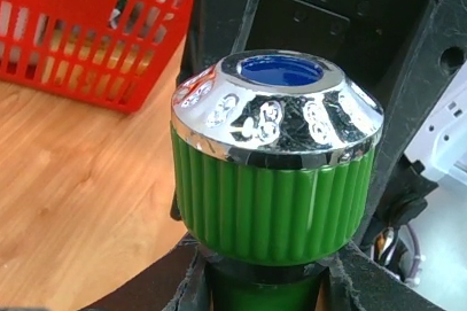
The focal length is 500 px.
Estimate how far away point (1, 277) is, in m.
0.399
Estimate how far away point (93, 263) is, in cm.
44.5
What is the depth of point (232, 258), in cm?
9.4
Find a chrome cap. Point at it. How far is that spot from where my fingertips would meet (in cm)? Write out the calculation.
Where the fingertips would meet: at (266, 220), depth ≈ 14.9 cm
Chrome cap: at (271, 111), depth ≈ 8.1 cm
Forward = object depth - fingertip depth = 8.1 - 14.9 = -6.8 cm
Right of the fingertips ≈ 0.1 cm
Down from the fingertips ≈ -2.6 cm
Distance = √(forward² + right² + down²) = √((-6.8)² + 0.1² + (-2.6)²) = 7.3 cm
